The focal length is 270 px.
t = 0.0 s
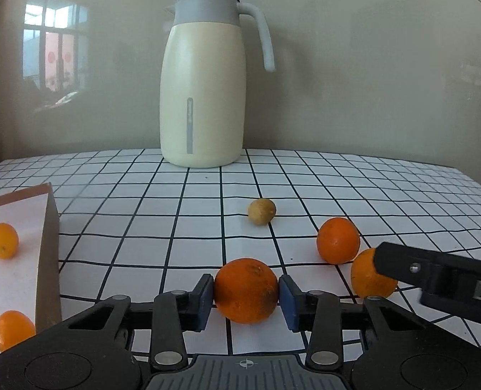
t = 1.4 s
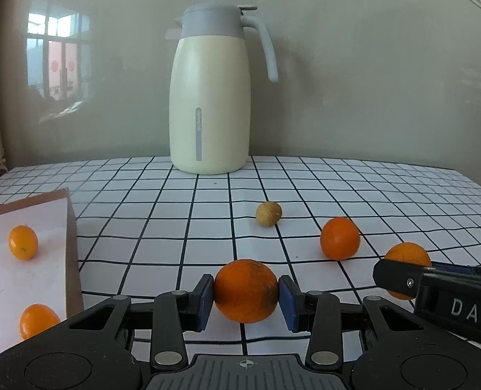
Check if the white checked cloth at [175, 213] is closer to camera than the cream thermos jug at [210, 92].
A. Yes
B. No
A.
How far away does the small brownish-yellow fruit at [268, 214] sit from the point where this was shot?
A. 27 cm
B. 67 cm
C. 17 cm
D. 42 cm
A.
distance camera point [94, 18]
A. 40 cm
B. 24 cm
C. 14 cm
A.
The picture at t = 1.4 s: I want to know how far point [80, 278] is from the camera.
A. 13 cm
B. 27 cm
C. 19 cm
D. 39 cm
C.
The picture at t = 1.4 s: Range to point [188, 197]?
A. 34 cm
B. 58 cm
A.
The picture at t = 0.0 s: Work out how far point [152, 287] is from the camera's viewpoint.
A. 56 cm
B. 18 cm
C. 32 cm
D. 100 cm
B.
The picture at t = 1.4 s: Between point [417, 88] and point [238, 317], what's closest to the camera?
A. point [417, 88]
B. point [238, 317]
B.
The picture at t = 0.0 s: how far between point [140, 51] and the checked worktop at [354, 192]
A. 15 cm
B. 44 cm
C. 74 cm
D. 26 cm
B.
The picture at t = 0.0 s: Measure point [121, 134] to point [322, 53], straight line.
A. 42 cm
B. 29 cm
A.
